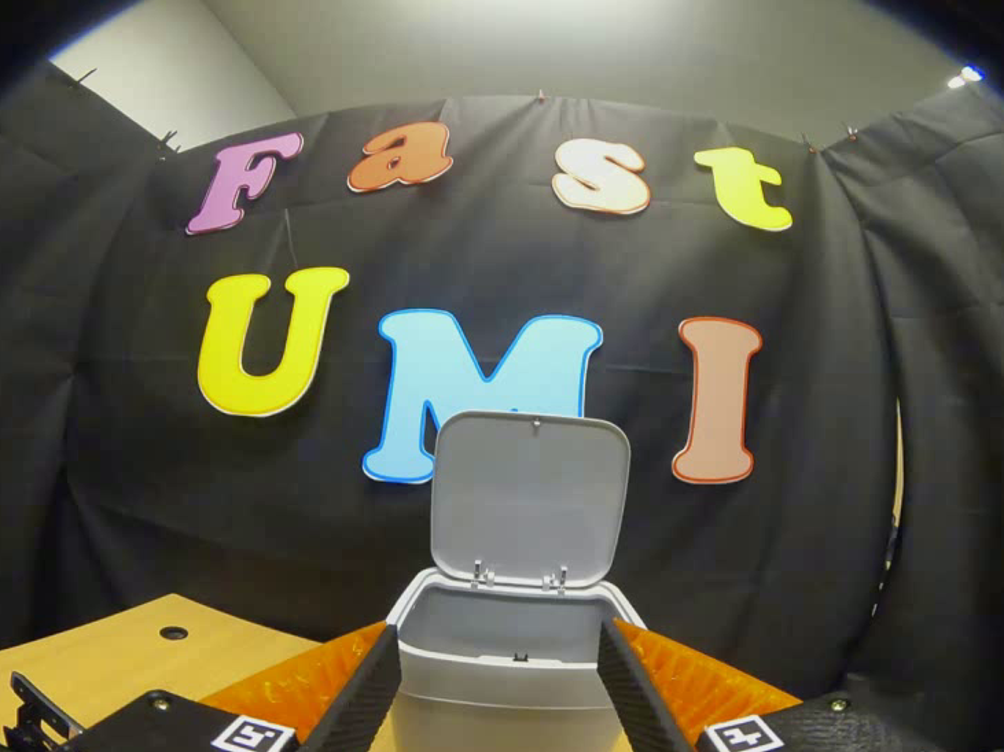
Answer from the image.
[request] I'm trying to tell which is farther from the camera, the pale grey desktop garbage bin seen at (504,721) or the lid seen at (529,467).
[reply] the lid
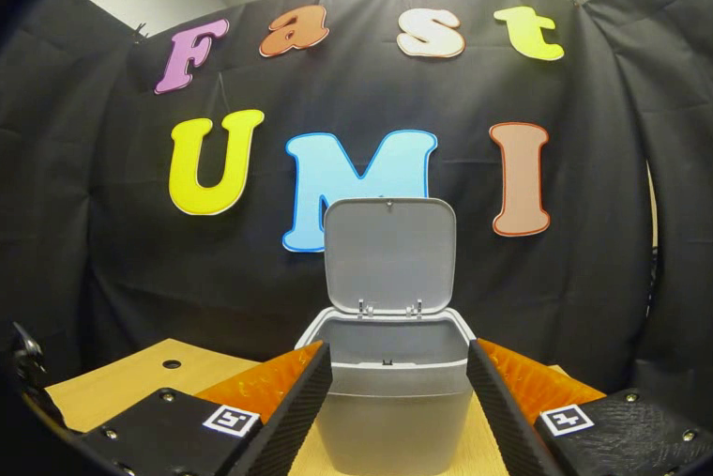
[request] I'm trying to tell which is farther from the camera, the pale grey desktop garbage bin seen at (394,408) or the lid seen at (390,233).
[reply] the lid
